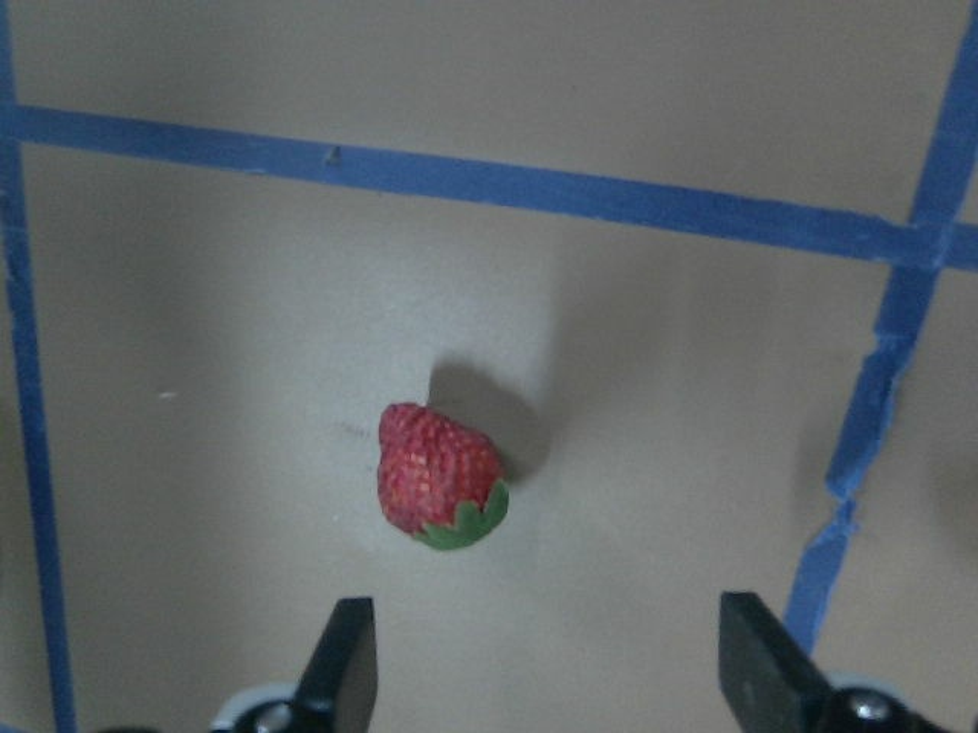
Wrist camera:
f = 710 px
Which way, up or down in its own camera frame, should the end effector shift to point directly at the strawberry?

That's a move up.

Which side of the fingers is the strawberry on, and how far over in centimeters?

It's 2.4 centimeters to the left.

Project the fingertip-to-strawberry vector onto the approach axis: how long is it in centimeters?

1.7 centimeters more.

